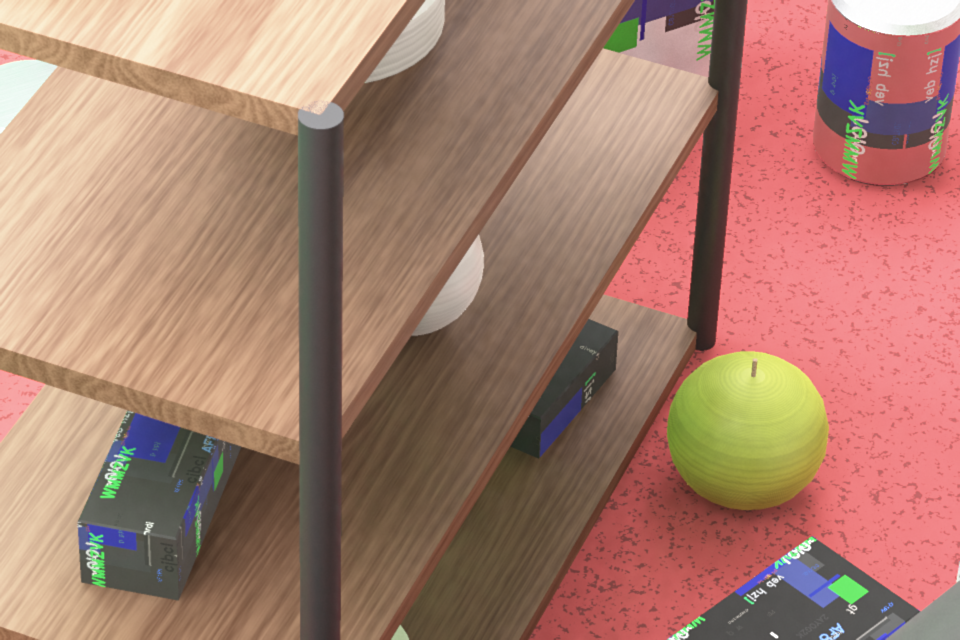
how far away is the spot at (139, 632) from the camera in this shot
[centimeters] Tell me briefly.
About 153 cm.
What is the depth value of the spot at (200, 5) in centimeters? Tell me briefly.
Estimated at 132 cm.
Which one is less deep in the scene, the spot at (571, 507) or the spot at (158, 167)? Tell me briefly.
The closer one is the spot at (158, 167).
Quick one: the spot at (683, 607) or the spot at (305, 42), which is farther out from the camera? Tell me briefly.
The farther one is the spot at (683, 607).
